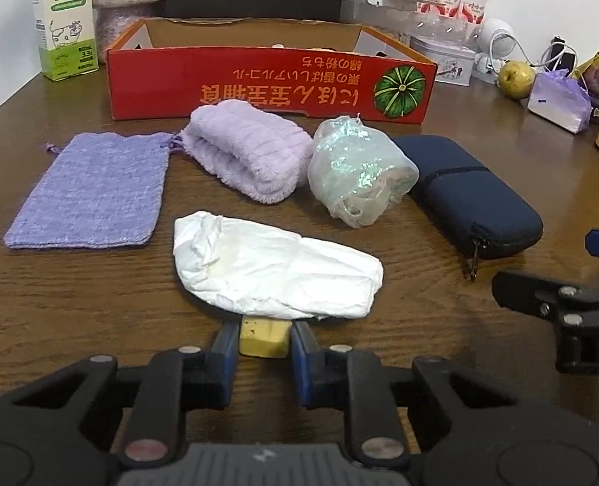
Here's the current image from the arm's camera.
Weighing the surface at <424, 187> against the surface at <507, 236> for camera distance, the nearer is the surface at <507, 236>.
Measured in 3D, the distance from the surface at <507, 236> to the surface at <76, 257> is 25.2 cm.
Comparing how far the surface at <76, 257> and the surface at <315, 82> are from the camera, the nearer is the surface at <76, 257>.
